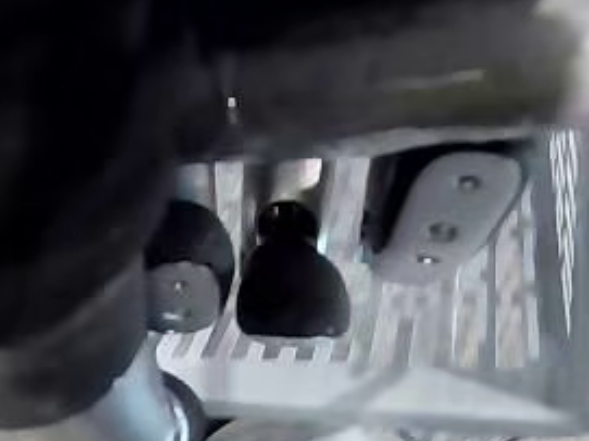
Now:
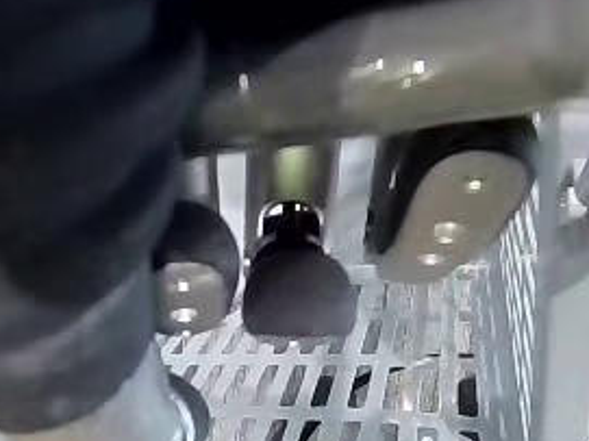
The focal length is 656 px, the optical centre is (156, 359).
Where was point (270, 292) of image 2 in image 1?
on the gripper
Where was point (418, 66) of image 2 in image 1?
moved
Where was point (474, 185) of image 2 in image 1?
on the gripper
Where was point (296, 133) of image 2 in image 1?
on the gripper
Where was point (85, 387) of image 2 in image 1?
on the gripper
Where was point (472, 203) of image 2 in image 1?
on the gripper
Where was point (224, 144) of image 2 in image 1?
on the gripper
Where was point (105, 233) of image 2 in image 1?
on the gripper
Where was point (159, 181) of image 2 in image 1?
on the gripper
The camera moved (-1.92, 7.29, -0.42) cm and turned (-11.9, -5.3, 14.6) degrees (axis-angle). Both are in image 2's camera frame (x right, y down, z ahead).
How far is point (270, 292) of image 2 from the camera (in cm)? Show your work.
In image 1: it moves with the camera, so can't triangulate
Depth ~ 11.9 cm
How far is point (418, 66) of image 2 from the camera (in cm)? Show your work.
In image 1: it moved, so can't triangulate
Depth ~ 6.2 cm
